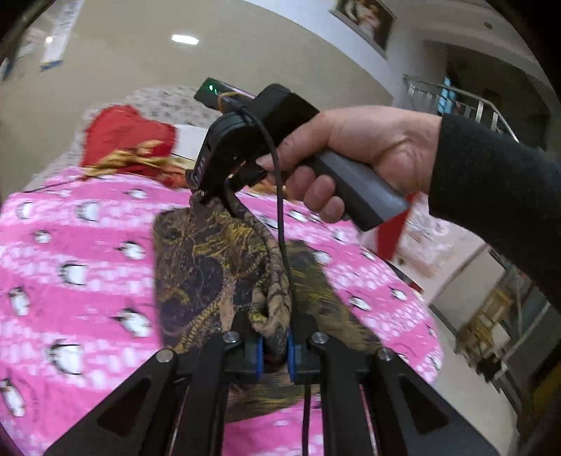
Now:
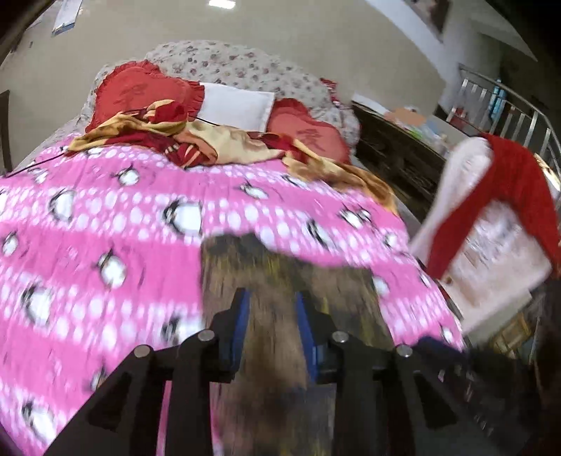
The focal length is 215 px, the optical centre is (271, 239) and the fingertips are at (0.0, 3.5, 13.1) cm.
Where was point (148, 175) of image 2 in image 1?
[152, 193]
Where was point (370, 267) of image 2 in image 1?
[313, 245]
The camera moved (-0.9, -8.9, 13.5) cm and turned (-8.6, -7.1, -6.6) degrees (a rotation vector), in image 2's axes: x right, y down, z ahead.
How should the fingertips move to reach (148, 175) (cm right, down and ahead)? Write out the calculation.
In image 1: (152, 193)
Lens distortion: too large to triangulate
Depth by eye ≈ 26.3 cm
Right of the camera ≈ -17.7 cm
Down from the camera ≈ -9.2 cm
Offset = (right, down, depth) − fingertips = (-17.7, -9.2, 26.3) − (0.0, 3.5, 13.1) = (-17.7, -12.7, 13.2) cm
If I closed now, would that point be between the fingertips? no
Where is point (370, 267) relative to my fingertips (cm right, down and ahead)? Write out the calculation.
In image 1: (313, 245)
Lens distortion: small
Corrected for the turn = (313, 245) rotated by (8.6, 7.1, 6.6) degrees = (343, 219)
Disparity in y = 219 − 267 = -48 px
Pixels from centre = 219 − 239 = -20 px
Depth = (focal length × move down − pixels from centre × move ahead) ÷ disparity = (215 × (-8.9) − (-20) × 13.5) ÷ (-48) = (-1913.5 − (-270)) ÷ (-48) = -1643.5 ÷ (-48) = 34.2 cm
Right of the camera ≈ 17.1 cm
Down from the camera ≈ 4.8 cm
Offset = (right, down, depth) − fingertips = (17.1, 4.8, 34.2) − (0.0, 3.5, 13.1) = (17.1, 1.3, 21.1) cm
If I closed now, would that point be between the fingertips? no
